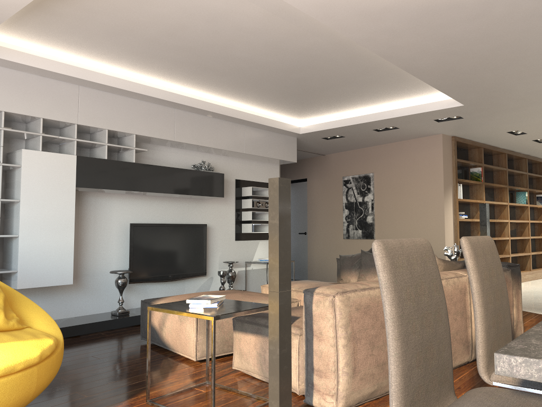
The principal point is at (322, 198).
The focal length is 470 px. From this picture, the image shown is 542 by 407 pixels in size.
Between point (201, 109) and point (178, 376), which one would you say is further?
point (201, 109)

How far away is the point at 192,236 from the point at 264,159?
1.69 metres

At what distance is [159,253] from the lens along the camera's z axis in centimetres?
566

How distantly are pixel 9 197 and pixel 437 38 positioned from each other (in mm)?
4151

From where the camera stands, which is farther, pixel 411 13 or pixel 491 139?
pixel 491 139

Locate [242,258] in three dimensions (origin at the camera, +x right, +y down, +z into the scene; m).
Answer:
(-1.19, 0.89, 6.90)

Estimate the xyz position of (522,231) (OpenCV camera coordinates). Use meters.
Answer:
(4.02, 0.65, 9.35)

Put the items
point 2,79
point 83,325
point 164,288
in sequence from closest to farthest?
point 2,79 < point 83,325 < point 164,288

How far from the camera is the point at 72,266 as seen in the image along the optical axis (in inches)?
181

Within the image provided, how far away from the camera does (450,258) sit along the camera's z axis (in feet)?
17.1

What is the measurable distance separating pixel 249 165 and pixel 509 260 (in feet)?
16.6

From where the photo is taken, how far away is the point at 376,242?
136cm

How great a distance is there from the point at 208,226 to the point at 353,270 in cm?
240

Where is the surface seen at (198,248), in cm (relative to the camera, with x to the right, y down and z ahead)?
(-162, 65, 612)

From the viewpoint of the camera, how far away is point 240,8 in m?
3.55

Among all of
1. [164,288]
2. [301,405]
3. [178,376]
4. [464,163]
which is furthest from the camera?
[464,163]

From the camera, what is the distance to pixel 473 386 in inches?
117

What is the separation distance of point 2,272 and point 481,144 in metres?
6.98

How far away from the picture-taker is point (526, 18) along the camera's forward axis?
131 inches

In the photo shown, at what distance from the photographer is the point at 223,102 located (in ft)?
20.0

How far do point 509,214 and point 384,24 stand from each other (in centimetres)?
625

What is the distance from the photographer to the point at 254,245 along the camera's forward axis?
7118 mm

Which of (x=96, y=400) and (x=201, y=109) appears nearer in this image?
(x=96, y=400)
